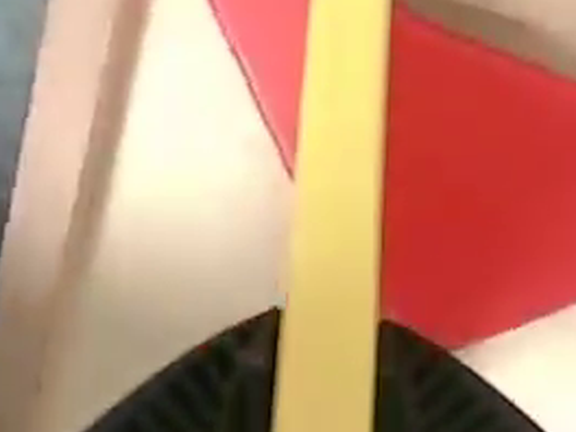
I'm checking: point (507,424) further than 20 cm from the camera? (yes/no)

no

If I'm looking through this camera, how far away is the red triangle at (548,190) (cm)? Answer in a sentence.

The distance from the camera to the red triangle at (548,190) is 13.6 cm.

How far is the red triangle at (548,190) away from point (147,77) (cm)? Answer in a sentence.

As the crow flies, the red triangle at (548,190) to point (147,77) is 6.1 cm.

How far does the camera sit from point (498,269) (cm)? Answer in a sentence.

Point (498,269) sits 14.0 cm from the camera.

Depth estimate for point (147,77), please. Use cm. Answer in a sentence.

Looking through the camera, point (147,77) is about 14.9 cm away.

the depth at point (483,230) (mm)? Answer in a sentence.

Point (483,230) has a depth from the camera of 139 mm.

